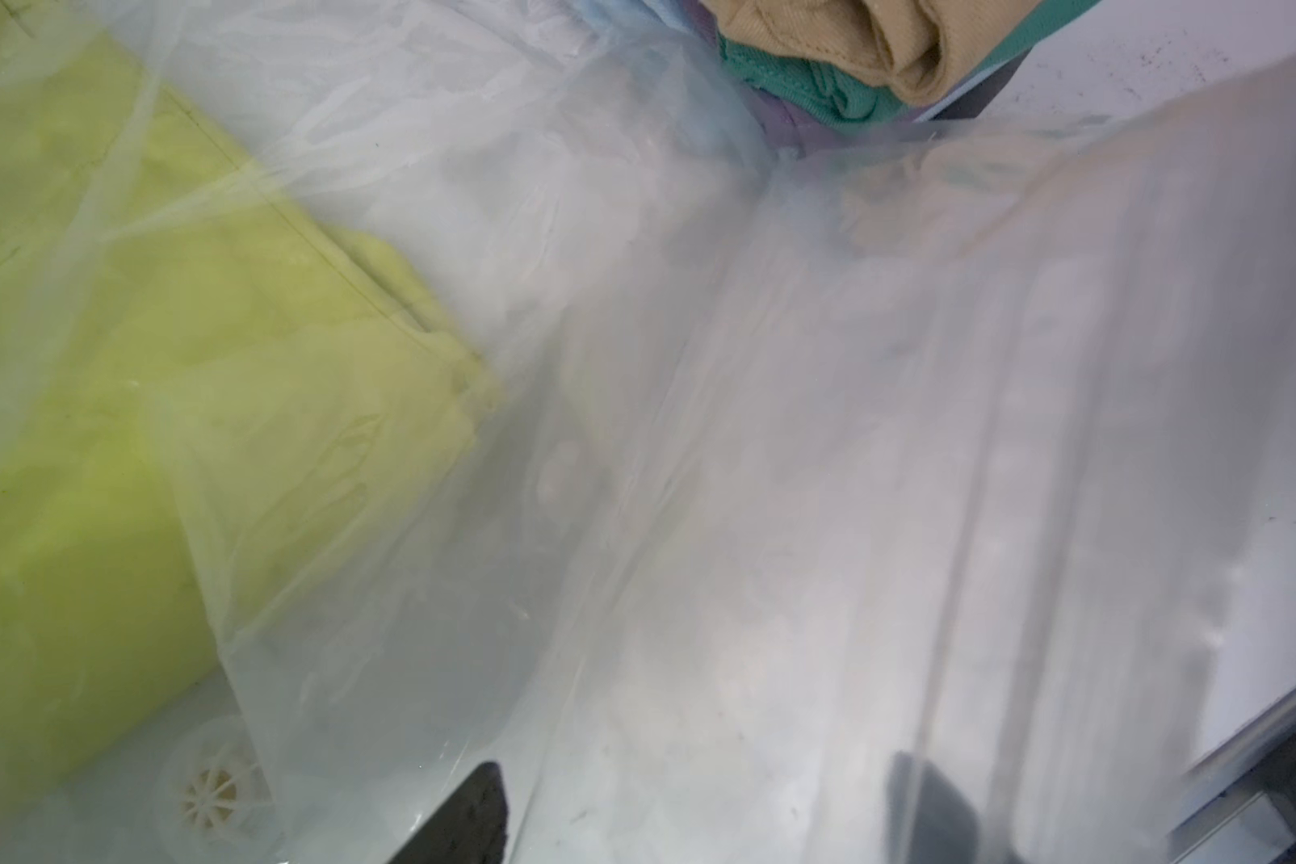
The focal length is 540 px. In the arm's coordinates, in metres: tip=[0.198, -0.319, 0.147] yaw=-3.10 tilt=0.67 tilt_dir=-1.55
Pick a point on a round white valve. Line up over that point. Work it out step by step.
Round white valve: pixel (213, 792)
Going straight down, the gripper lands at: (702, 676)
Gap right in the image ≈ -0.199 m
Gap up in the image ≈ -0.042 m
Image right, in the arm's axes = (cos(yaw), sin(yaw)) = (cos(-3.10), sin(-3.10)) = (-0.999, -0.042)
Image up, in the arm's axes = (-sin(yaw), cos(yaw)) = (0.042, -0.999)
Move = gap right · image right + gap up · image up = -0.199 · (-0.999, -0.042) + (-0.042) · (0.042, -0.999) = (0.197, 0.050) m
Goal = tip + move = (0.198, -0.319) + (0.197, 0.050) = (0.395, -0.269) m
Length of the move = √(0.197² + 0.050²) = 0.203 m
Lined up before the move (within 0.02 m)? 0.203 ≥ 0.02, so no
